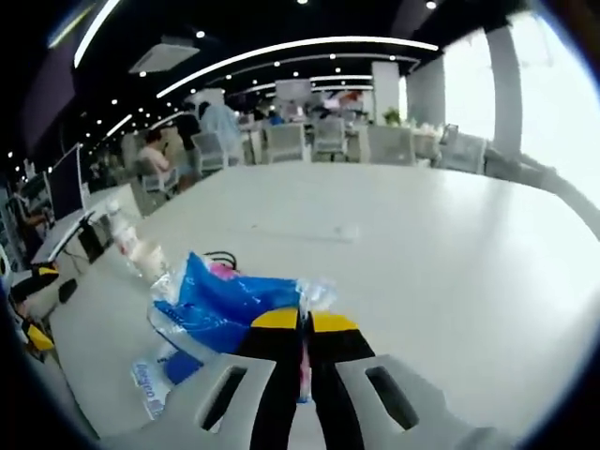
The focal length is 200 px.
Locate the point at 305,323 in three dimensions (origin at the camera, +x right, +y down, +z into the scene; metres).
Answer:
(0.001, 0.055, 0.097)

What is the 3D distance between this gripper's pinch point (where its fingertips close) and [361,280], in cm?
18.8

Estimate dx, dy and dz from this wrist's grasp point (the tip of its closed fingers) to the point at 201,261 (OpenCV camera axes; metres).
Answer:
(-0.093, -0.024, 0.014)

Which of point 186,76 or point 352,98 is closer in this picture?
point 186,76

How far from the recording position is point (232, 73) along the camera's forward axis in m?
3.904

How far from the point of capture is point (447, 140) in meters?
1.849

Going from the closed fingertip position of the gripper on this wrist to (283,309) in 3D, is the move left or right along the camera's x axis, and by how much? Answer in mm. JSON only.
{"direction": "left", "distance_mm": 22}

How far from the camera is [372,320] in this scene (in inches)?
9.06

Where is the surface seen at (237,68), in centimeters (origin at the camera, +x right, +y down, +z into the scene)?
(-166.7, -384.6, 372.9)

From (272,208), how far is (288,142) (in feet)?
6.385

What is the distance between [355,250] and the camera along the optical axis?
1.179ft

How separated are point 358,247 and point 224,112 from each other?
2.814m

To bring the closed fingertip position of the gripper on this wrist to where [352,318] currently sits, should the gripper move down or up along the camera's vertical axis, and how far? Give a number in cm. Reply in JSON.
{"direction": "down", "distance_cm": 7.4}

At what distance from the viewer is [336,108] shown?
4.970 m

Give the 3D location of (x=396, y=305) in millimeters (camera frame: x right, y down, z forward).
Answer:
(131, 119, 244)

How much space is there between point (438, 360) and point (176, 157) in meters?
3.295

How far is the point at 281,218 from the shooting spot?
0.490 metres

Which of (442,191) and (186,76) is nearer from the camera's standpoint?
(442,191)

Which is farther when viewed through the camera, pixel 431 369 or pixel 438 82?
pixel 438 82

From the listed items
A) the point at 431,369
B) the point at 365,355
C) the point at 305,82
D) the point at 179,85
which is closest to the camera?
the point at 365,355

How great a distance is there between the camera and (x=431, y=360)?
0.517 feet

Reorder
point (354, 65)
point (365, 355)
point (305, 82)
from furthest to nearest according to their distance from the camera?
point (354, 65), point (305, 82), point (365, 355)

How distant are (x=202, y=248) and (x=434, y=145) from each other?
2.877m

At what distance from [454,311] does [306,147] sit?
7.735 ft

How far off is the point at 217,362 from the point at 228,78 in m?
5.874

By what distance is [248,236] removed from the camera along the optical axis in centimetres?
43.1

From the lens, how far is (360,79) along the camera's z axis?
4.511 meters
